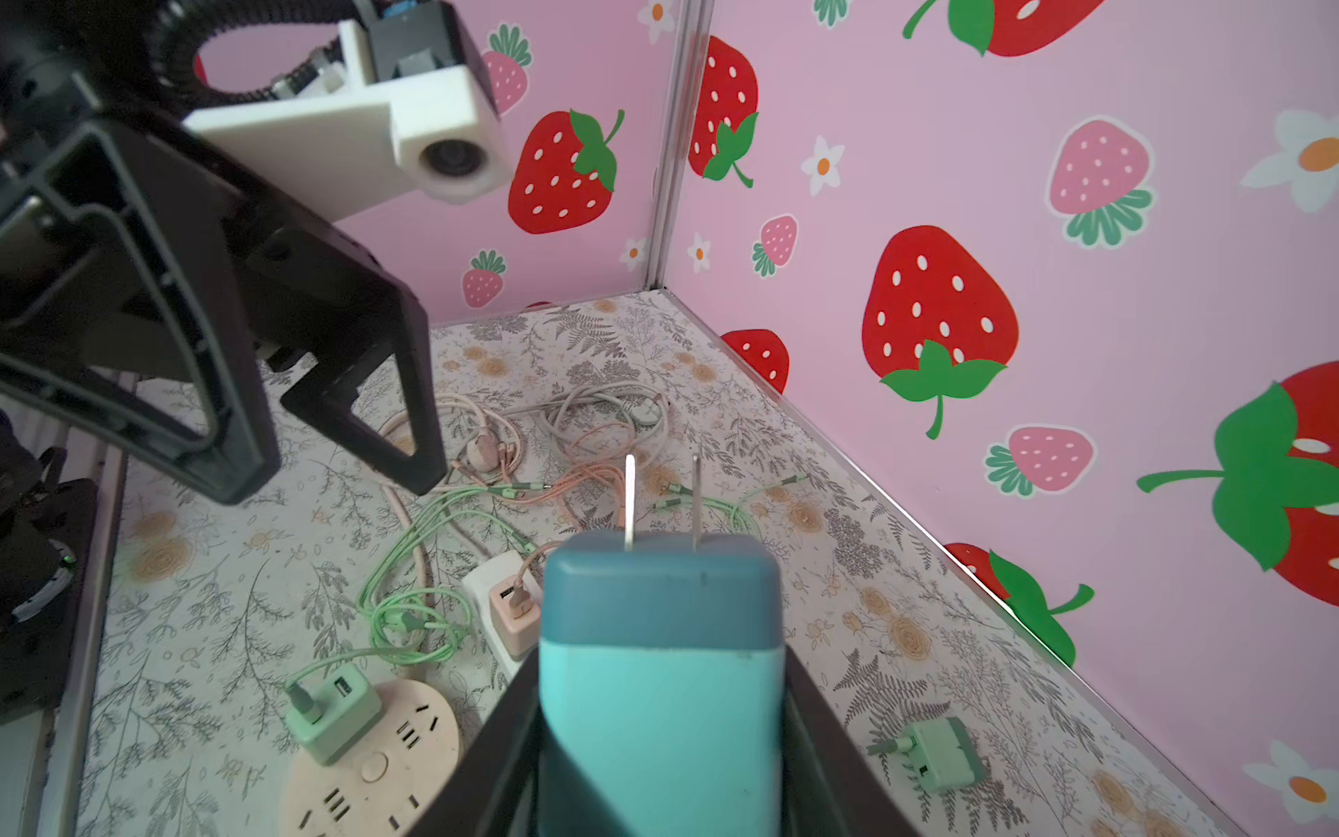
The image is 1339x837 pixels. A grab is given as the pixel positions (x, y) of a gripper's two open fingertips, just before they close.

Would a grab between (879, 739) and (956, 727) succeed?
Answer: Yes

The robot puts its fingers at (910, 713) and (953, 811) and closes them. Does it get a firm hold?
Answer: Yes

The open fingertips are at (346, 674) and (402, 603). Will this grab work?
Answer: Yes

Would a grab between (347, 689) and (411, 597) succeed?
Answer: Yes

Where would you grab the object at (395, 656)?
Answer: [[357, 695], [414, 594]]

